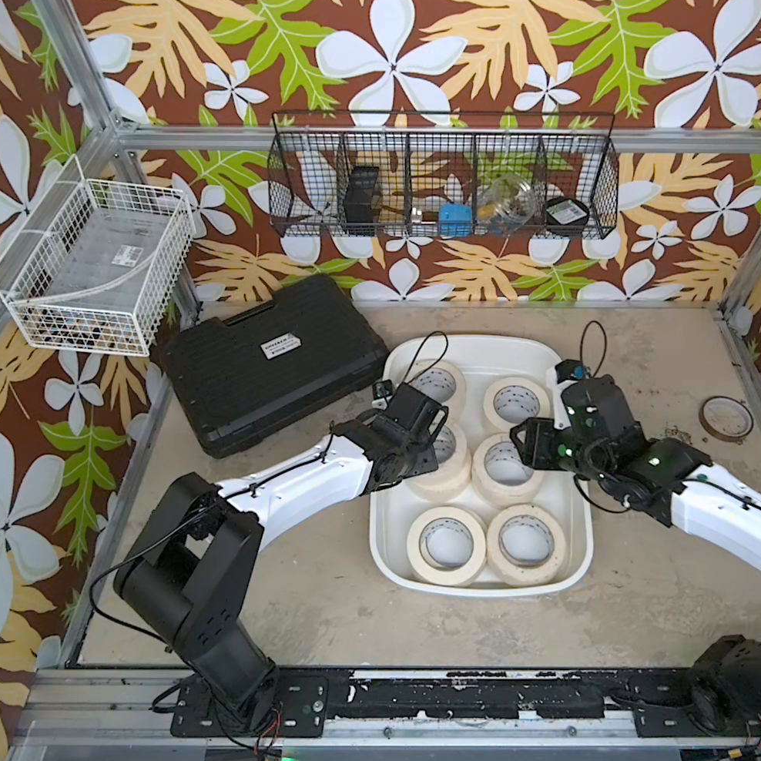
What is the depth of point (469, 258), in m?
1.19
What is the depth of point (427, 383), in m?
1.08
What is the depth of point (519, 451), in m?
0.77
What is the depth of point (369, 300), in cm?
128.2
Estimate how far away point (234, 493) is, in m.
0.49
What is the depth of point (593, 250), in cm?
117.6
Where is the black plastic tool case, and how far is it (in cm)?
(252, 371), 104.1 cm
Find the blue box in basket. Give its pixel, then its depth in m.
(456, 219), 0.969 m
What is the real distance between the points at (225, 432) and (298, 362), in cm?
18.2
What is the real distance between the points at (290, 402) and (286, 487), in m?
0.48
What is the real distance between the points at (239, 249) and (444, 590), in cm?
79.2
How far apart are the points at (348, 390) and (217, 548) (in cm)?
60.1
